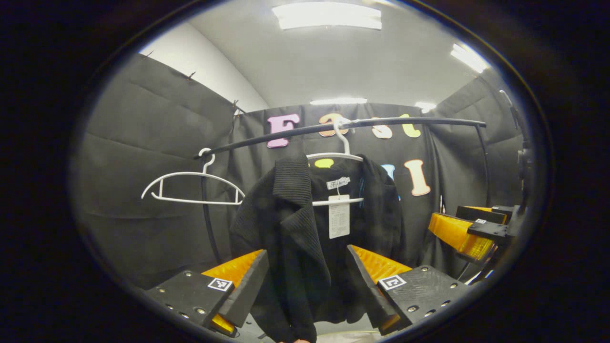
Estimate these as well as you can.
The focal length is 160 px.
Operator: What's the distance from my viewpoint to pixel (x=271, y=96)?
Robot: roughly 103.5 inches
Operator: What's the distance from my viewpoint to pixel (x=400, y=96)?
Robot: roughly 83.3 inches
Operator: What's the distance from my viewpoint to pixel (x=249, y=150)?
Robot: roughly 45.8 inches
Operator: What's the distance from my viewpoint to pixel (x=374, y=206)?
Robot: roughly 10.9 inches
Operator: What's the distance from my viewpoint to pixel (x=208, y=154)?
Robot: roughly 17.2 inches
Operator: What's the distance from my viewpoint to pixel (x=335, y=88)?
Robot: roughly 93.6 inches
